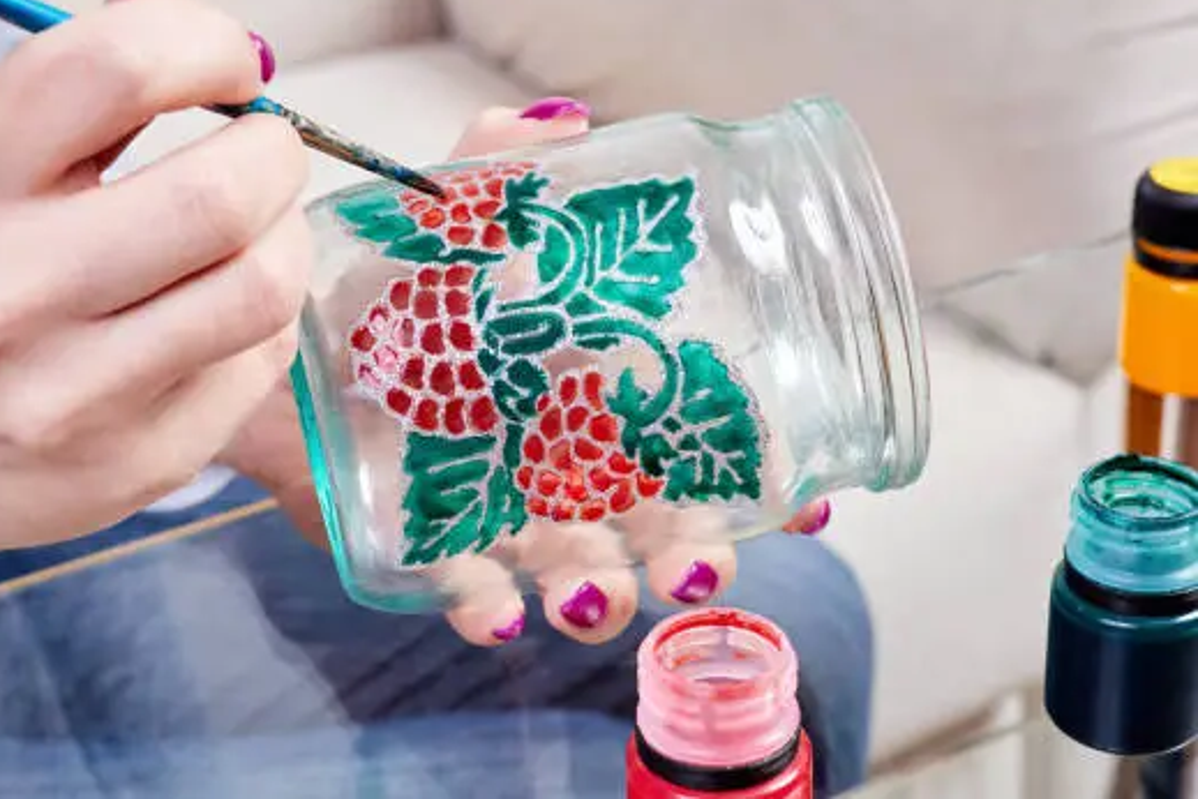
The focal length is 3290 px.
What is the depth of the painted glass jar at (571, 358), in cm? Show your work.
Endpoints: (300, 418), (911, 274)
Real size ≈ 10.7 cm
Size in pixels = √((911 - 300)² + (418 - 274)²) = 628 px
Depth = focal length × real size / size in pixels = 3290 × 10.7 / 628 = 56.1 cm
